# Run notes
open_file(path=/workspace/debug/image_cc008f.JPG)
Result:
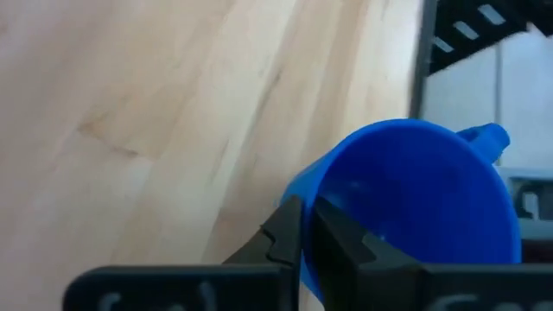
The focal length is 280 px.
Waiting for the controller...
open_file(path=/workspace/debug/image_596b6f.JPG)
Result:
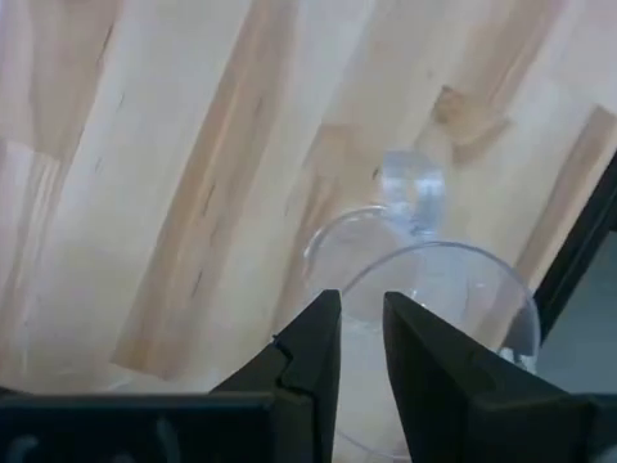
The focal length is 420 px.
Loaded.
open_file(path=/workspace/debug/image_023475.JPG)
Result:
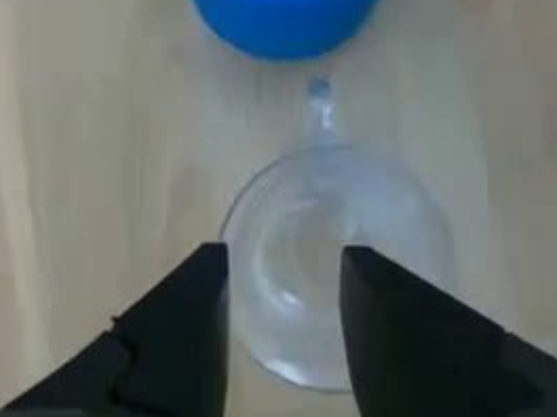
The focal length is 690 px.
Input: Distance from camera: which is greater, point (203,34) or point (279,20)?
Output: point (203,34)
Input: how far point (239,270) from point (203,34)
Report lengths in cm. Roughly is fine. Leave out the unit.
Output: 11
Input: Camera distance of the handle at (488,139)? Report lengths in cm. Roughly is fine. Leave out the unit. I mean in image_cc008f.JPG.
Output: 13
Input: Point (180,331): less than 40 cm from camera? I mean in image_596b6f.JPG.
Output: yes
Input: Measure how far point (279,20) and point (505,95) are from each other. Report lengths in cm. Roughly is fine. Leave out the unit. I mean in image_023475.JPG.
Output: 26
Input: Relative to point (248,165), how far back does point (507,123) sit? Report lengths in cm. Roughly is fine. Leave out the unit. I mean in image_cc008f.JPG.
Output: 175
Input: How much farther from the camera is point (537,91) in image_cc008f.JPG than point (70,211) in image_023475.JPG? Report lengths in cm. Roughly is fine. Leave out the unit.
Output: 197
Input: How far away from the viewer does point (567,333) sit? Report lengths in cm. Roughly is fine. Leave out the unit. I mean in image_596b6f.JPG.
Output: 114
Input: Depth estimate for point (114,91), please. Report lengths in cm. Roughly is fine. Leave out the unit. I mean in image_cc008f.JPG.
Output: 17
